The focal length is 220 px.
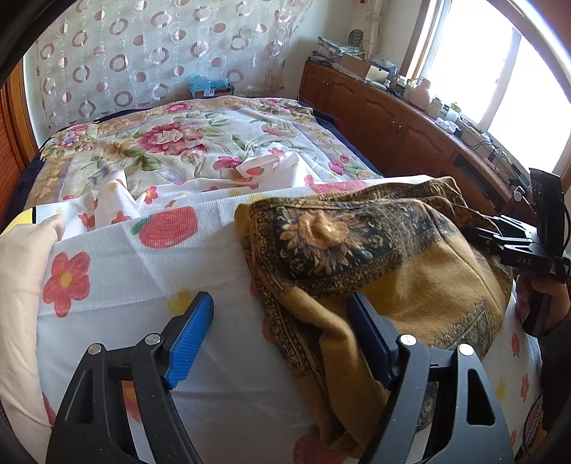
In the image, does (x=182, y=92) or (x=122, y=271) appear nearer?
(x=122, y=271)

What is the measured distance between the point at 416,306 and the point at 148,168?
0.648 meters

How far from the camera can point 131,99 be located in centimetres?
108.0

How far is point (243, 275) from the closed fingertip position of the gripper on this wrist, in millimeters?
26

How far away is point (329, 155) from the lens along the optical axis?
741 millimetres

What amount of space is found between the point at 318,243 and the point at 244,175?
436mm

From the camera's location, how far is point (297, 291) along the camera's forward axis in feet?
0.351

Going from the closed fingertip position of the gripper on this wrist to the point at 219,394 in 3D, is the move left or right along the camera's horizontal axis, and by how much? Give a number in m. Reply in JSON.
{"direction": "left", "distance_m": 0.030}

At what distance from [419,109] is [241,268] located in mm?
1536

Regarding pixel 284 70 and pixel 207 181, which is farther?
pixel 284 70

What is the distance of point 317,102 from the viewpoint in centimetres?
153.3

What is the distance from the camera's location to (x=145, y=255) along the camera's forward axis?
127 millimetres

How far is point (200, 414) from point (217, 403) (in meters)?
0.012

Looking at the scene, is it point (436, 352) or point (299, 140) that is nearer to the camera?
point (436, 352)

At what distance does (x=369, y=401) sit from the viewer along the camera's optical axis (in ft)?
0.237

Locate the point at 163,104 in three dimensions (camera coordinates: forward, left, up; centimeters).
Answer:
(124.5, 86.4, 101.9)

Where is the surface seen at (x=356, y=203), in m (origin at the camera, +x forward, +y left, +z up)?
(0.153, -0.056, 0.027)

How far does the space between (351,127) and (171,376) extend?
1.626m

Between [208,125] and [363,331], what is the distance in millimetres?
846

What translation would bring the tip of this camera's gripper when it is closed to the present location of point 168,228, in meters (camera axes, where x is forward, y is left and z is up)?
(0.012, 0.078, 0.044)

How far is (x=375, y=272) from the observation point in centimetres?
12.0

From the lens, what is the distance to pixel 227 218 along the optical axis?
0.157 metres

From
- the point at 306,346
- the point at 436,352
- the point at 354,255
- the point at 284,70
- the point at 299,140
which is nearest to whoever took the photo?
the point at 436,352

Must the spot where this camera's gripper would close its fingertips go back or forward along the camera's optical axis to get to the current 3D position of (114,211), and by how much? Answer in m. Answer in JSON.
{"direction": "forward", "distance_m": 0.201}

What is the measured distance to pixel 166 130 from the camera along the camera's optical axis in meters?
0.664

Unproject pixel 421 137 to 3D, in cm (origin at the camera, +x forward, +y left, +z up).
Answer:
(94.2, -78.7, 57.6)

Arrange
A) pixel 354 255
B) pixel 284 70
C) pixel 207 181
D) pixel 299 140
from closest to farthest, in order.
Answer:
pixel 354 255 < pixel 207 181 < pixel 299 140 < pixel 284 70
